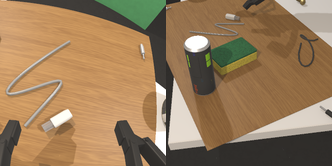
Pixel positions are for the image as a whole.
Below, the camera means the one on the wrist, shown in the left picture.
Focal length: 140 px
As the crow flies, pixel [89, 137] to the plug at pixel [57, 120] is 5.8 centimetres.
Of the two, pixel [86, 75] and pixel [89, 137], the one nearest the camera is pixel [89, 137].
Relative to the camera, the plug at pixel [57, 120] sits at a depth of 18.5 centimetres.
